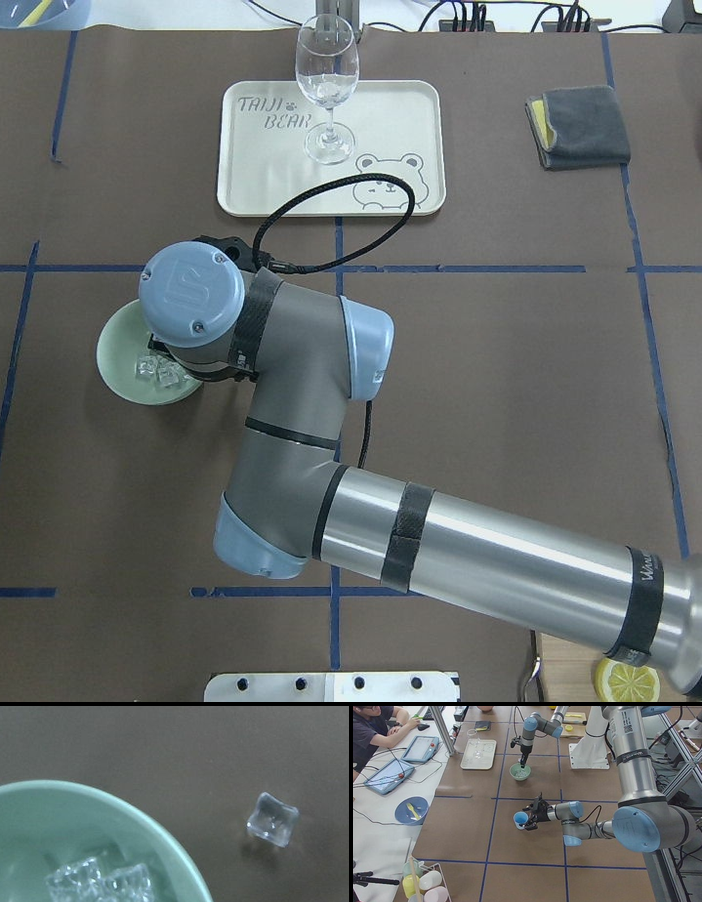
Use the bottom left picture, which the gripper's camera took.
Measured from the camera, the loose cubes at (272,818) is 7 inches away.
